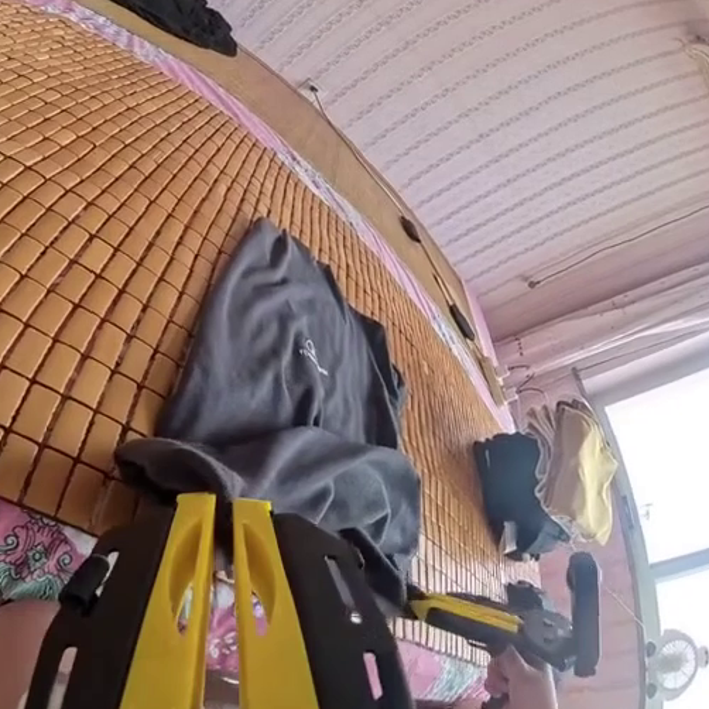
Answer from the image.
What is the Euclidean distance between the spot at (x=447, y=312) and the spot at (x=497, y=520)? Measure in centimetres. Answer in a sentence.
Measured in 3D, the distance from the spot at (x=447, y=312) to the spot at (x=497, y=520) is 82.1 cm.
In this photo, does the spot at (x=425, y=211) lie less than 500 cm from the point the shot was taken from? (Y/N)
Y
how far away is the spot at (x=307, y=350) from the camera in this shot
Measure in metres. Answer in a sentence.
The camera sees the spot at (x=307, y=350) at a depth of 0.513 m.
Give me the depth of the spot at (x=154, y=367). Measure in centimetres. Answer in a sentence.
The distance between the lens and the spot at (x=154, y=367) is 30.4 cm.
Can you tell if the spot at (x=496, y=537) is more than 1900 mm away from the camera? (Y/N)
N
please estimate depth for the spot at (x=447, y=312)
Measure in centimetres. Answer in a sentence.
Measured from the camera, the spot at (x=447, y=312) is 152.6 cm away.
